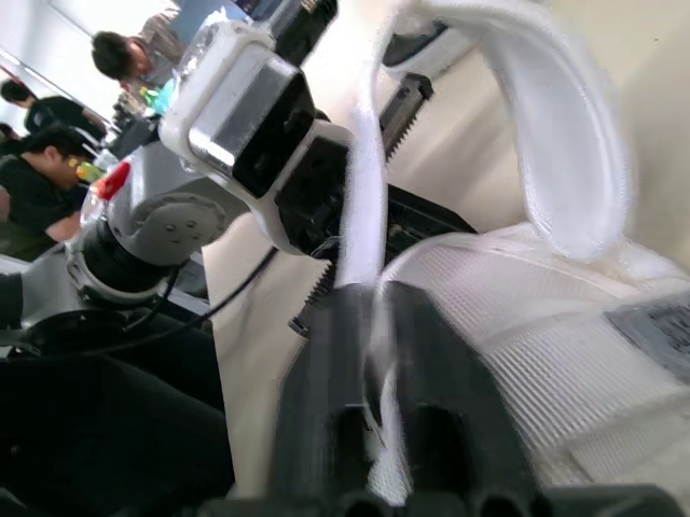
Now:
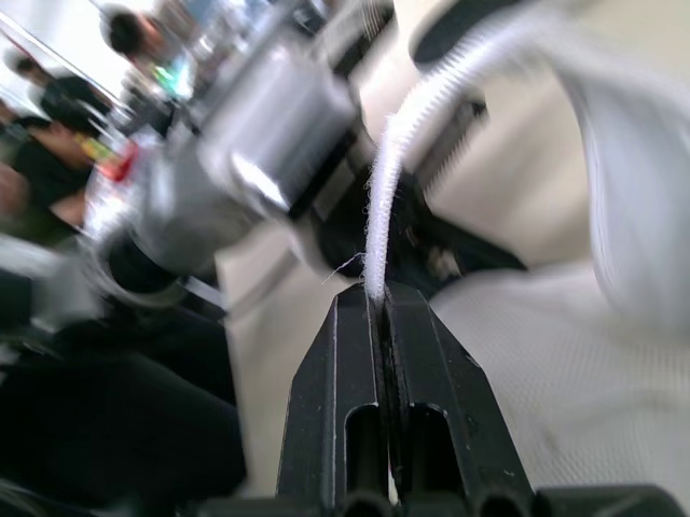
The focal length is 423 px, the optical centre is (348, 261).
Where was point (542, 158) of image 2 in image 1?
[495, 141]
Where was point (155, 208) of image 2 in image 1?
[130, 200]
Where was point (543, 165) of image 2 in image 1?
[496, 147]
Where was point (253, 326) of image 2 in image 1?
[235, 321]
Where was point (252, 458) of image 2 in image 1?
[233, 442]
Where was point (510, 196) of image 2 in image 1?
[466, 177]
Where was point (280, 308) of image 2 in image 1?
[260, 301]
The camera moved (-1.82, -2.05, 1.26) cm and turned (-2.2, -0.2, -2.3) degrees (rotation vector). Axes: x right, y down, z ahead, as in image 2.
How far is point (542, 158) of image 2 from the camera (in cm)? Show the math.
In image 1: (495, 141)
Lens distortion: small
With the camera's turn undone = (495, 141) rotated by (2.2, 0.2, 2.3) degrees = (503, 129)
Disparity in x = 503 - 542 = -39 px
Pixels from centre = 503 - 348 = 155 px
Depth = (focal length × move right - pixels from centre × move ahead) / disparity = (423 × (-1.82) - 155 × 1.26) / (-39) = (-769.86 - 195.3) / (-39) = -965.16 / (-39) = 24.7 cm
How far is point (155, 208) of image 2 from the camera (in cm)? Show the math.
In image 1: (130, 200)
Lens distortion: small
With the camera's turn undone = (130, 200) rotated by (2.2, 0.2, 2.3) degrees = (133, 175)
Disparity in y = 175 - 208 = -33 px
Pixels from centre = 175 - 261 = -86 px
Depth = (focal length × move down - pixels from centre × move ahead) / disparity = (423 × (-2.05) - (-86) × 1.26) / (-33) = (-867.15 - (-108.36)) / (-33) = -758.79 / (-33) = 23.0 cm
